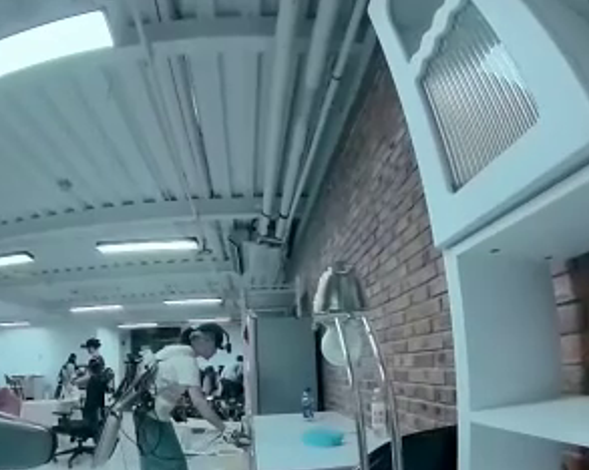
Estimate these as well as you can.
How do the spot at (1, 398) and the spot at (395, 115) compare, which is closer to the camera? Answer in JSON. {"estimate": "spot at (395, 115)"}
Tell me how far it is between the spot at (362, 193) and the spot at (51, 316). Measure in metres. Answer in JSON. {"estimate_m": 4.14}
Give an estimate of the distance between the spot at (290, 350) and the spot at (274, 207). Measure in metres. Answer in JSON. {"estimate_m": 1.42}
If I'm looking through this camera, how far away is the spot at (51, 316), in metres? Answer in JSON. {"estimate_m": 3.29}
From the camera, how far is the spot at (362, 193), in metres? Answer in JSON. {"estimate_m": 1.64}
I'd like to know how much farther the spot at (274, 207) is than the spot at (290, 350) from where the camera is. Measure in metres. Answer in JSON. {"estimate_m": 0.80}
